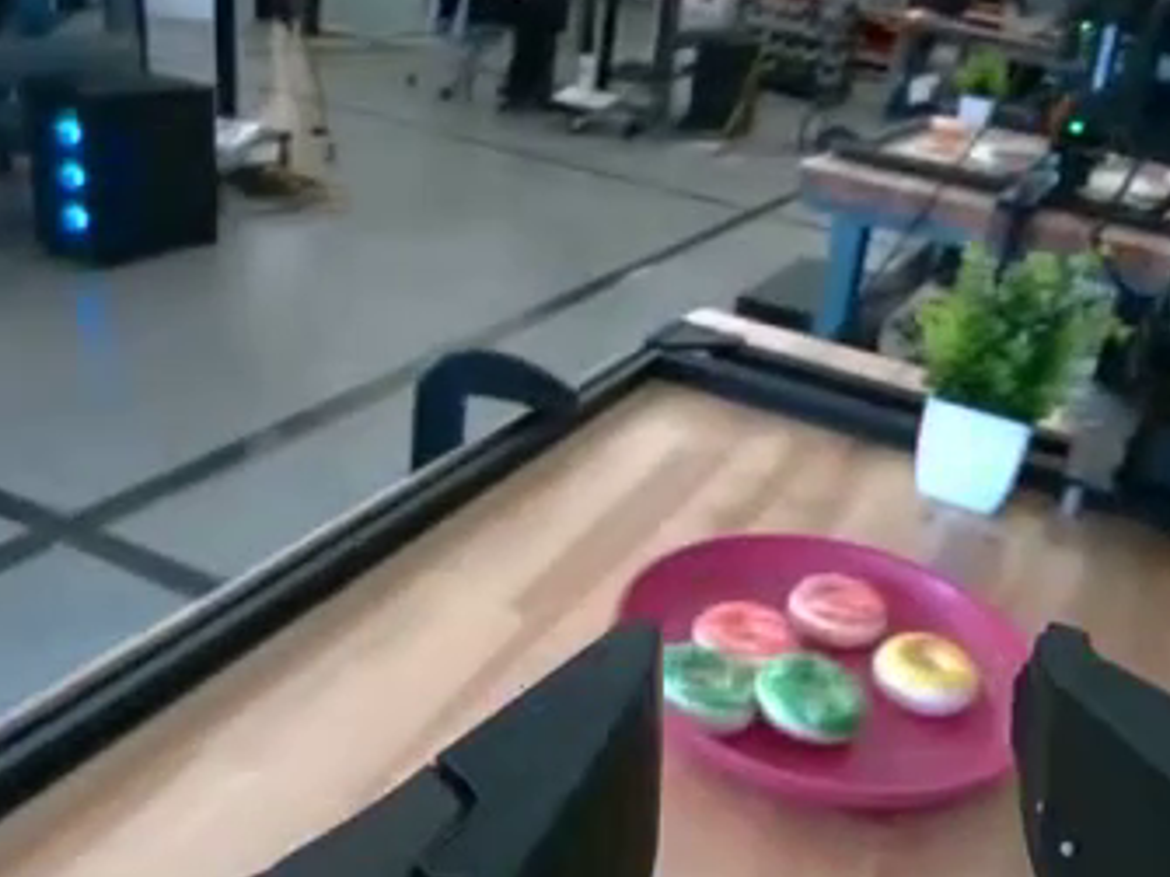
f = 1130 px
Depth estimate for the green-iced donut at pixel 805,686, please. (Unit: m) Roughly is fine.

0.48 metres

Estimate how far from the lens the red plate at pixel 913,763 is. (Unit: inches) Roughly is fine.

19 inches

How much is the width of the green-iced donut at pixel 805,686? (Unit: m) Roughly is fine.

0.05 metres

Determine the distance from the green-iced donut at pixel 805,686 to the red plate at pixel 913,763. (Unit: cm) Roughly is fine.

6 centimetres

